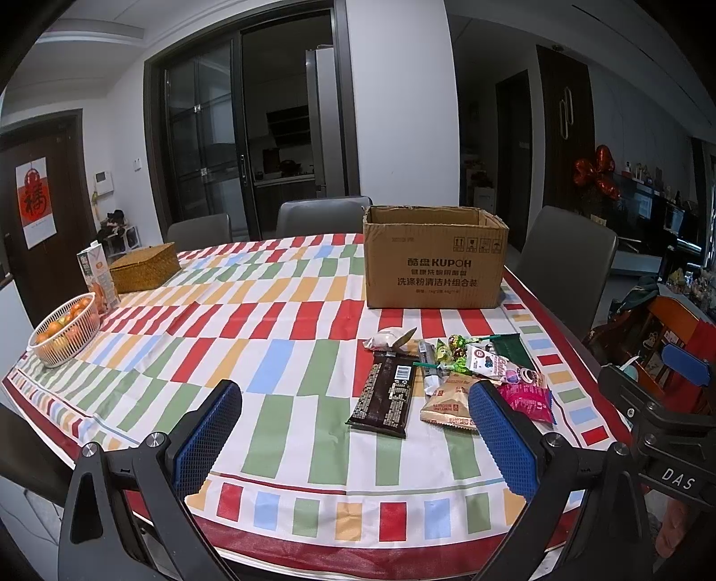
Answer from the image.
- From the spot at pixel (374,128), how far is the spot at pixel (413,178), in metres?
- Approximately 0.37m.
- The spot at pixel (413,178) vs the spot at pixel (586,233): is the first one nearer the camera? (Y/N)
- N.
- please estimate depth for the spot at pixel (374,128)
(in metres)
- Approximately 1.32m.
- Work out whether the spot at pixel (352,306) or the spot at pixel (258,358) is the more distant one.
- The spot at pixel (352,306).
